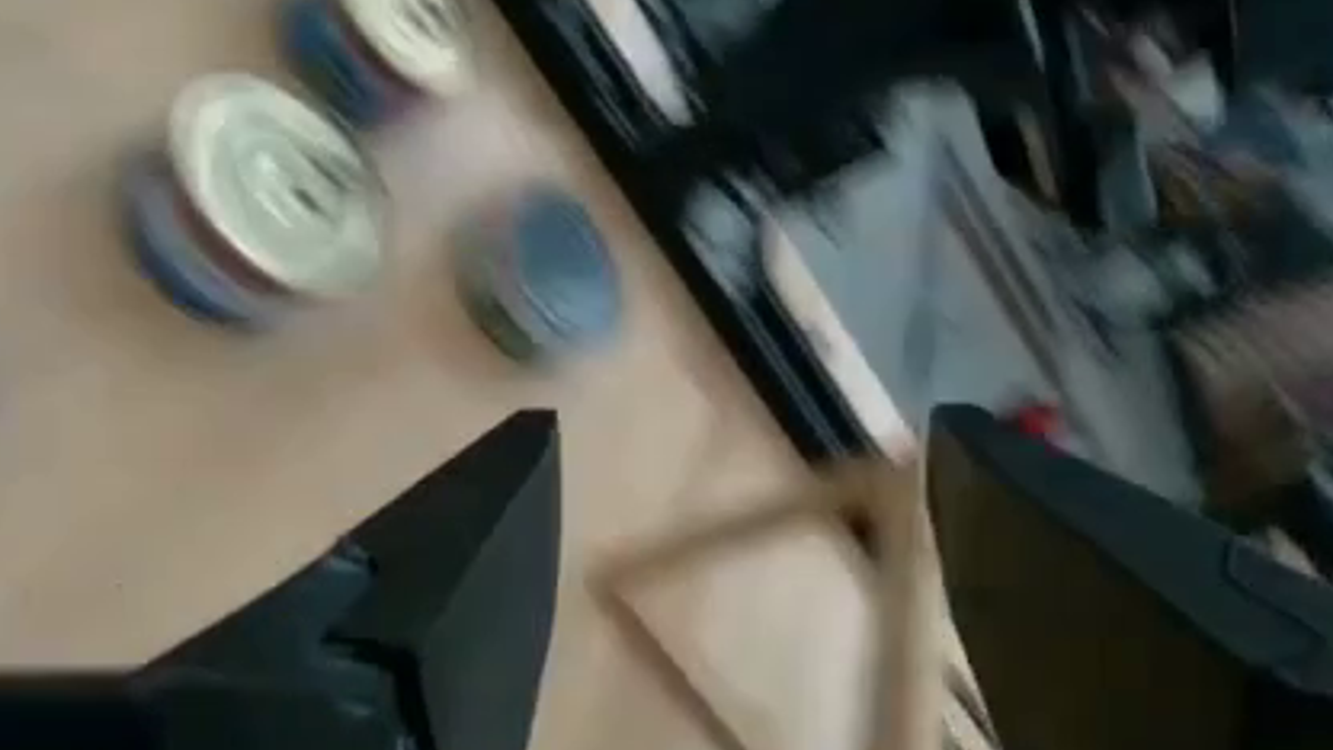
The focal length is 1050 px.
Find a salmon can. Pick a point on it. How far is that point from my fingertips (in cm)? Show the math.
Where the fingertips would meet: pixel (725, 468), depth ≈ 10.9 cm
Salmon can: pixel (539, 277), depth ≈ 48.4 cm
Ahead = object depth - fingertip depth = 48.4 - 10.9 = 37.5 cm
Right of the fingertips ≈ -5.0 cm
Down from the fingertips ≈ -2.4 cm
Straight-line distance = sqrt(ahead^2 + right^2 + down^2) = sqrt(37.5^2 + (-5.0)^2 + (-2.4)^2) = 37.9 cm
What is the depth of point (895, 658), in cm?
31.2
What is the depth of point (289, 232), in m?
0.359
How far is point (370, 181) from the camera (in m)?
0.403
